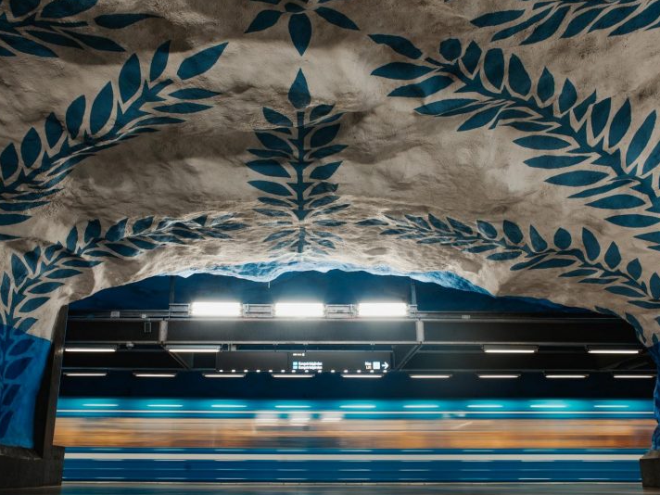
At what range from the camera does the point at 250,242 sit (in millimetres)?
7300

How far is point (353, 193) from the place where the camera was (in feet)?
20.2

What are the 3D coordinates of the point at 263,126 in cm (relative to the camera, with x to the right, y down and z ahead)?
(-59, -106, 518)

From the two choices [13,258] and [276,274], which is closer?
[13,258]

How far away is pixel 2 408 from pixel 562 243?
21.0 ft

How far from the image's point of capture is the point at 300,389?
1446 cm

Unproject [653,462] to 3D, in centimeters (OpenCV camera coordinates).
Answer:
(395, 263, 731)

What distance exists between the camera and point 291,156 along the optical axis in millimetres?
5608

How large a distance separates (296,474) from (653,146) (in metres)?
10.4

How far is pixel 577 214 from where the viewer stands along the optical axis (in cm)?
625

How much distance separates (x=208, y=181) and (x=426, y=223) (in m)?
2.52

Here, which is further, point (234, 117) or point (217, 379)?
point (217, 379)

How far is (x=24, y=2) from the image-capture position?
361 centimetres

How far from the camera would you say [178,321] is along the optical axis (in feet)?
33.9

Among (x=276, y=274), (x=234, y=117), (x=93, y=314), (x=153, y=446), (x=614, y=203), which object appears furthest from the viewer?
(x=153, y=446)

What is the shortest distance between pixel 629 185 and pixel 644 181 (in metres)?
0.13

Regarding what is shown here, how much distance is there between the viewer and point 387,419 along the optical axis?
13.8 metres

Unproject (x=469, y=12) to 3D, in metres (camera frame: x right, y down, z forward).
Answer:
(0.94, -1.59, 4.08)

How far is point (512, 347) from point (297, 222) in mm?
5606

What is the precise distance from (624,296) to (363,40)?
192 inches

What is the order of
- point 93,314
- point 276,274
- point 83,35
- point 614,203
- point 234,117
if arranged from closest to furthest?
point 83,35, point 234,117, point 614,203, point 276,274, point 93,314

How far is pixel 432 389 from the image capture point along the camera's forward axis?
1466 centimetres

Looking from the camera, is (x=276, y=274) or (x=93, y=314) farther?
(x=93, y=314)
